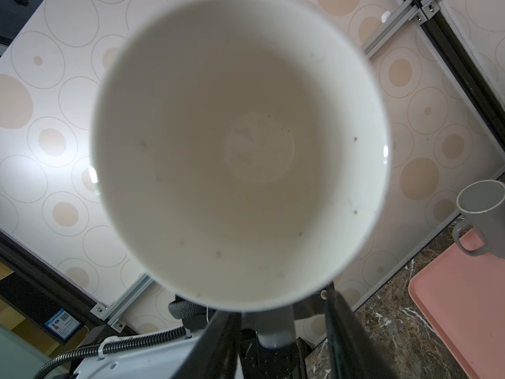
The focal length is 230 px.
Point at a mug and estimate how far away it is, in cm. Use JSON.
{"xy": [487, 203], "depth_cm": 38.4}
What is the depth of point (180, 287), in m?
0.06
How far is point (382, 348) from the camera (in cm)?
45.8
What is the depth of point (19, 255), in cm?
53.0
